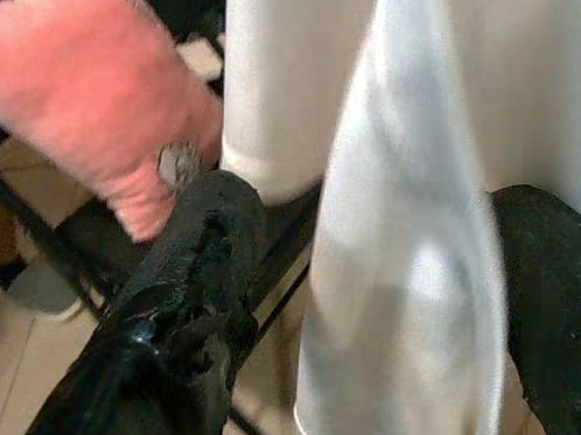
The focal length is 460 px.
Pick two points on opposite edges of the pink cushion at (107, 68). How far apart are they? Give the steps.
Actual size: about 25.5 cm
Opposite edges: (39, 149), (154, 14)
Apparent size = sqrt((154 - 39)^2 + (149 - 14)^2) = 177 px
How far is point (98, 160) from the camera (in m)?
0.612
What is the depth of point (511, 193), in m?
0.088
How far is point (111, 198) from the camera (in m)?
0.652
